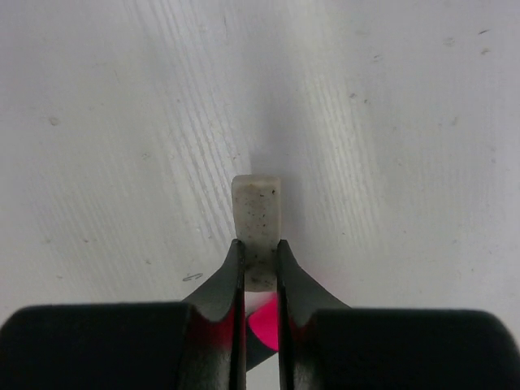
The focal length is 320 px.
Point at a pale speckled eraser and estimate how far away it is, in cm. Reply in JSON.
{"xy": [257, 201], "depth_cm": 13.5}
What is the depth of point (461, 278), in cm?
17.3
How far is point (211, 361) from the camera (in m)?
0.044
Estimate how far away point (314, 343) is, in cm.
3.9
